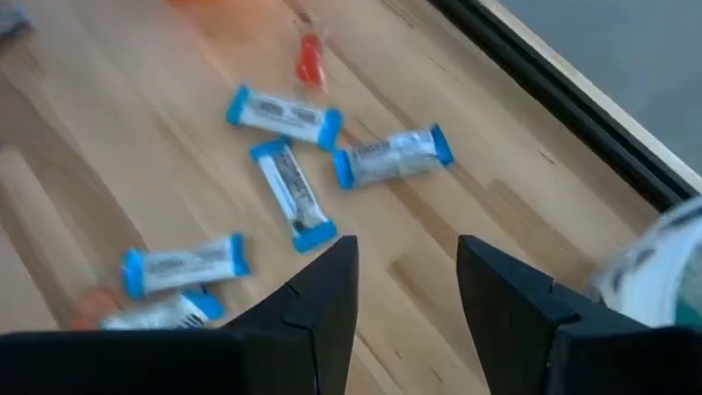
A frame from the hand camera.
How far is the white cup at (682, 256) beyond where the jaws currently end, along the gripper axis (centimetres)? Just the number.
5.0
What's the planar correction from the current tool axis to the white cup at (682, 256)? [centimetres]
right by 12.6, down by 3.2
